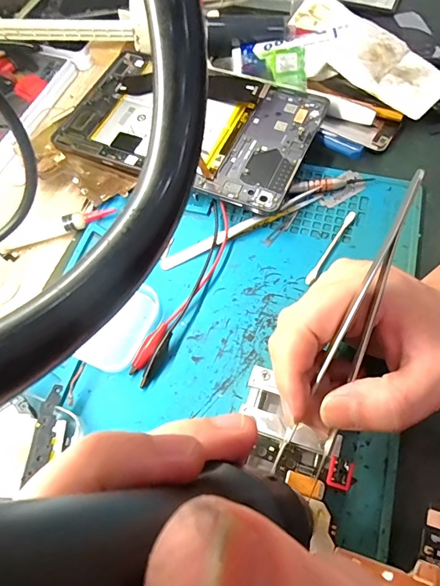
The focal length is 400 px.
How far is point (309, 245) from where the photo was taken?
11.86 inches

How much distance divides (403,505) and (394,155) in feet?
0.857

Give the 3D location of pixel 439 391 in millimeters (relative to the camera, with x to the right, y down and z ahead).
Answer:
(92, 42, 166)

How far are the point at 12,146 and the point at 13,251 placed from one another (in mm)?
104

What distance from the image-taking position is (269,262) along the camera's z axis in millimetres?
297

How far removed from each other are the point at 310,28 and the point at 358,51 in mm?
81

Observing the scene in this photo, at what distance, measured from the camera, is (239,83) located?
0.346m

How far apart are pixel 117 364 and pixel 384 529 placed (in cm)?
18.5

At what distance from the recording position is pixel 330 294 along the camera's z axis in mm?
178

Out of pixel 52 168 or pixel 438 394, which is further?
pixel 52 168

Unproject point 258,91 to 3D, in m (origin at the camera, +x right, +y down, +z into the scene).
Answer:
(0.033, -0.170, 0.338)

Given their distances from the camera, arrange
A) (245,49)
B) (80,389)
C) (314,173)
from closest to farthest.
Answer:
(80,389), (314,173), (245,49)

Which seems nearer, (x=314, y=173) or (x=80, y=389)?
(x=80, y=389)

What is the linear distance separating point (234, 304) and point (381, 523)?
0.518ft

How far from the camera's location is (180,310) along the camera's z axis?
0.281 meters

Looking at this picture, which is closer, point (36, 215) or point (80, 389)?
point (80, 389)

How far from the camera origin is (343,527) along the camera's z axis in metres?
0.220

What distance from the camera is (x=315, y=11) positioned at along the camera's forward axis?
1.320ft

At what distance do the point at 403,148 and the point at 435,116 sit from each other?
1.73 inches

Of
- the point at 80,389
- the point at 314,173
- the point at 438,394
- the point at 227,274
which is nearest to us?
the point at 438,394

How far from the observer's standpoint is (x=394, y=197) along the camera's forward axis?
1.028 ft

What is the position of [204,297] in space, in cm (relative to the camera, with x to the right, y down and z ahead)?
(-1.1, 0.3, 29.2)

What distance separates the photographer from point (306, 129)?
327mm
